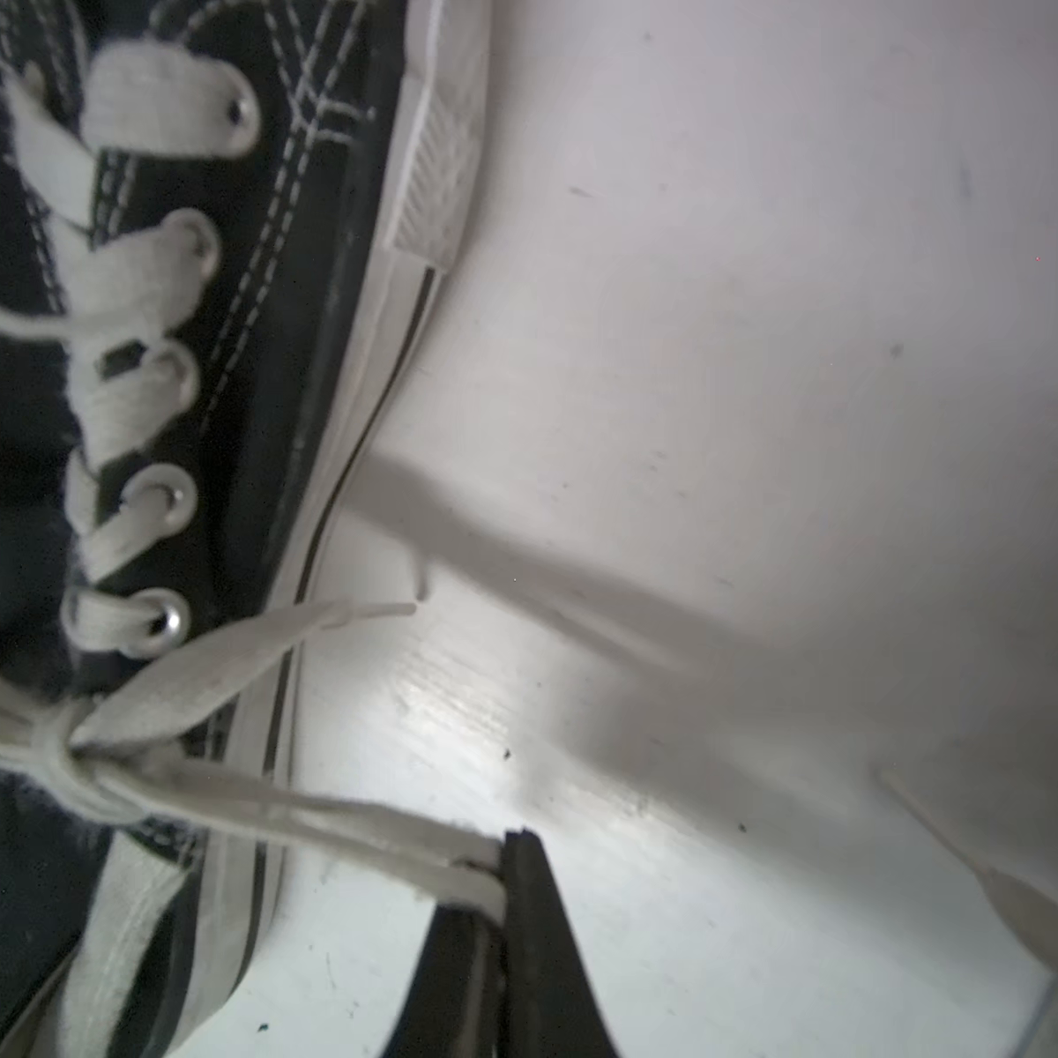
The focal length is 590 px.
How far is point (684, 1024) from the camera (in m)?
0.12
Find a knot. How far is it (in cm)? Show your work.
Location: (65, 777)
Opposite edges: (49, 712), (102, 823)
Span in the image = sqrt((102 - 49)^2 + (823 - 712)^2) = 123 px
Physical span ≈ 1.8 cm
Distance = focal length * physical span / span in the image = 590 * 1.8 / 123 = 8.6 cm
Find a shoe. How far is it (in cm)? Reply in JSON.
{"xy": [219, 160], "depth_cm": 7.5}
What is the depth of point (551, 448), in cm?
10.7
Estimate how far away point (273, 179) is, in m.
0.08
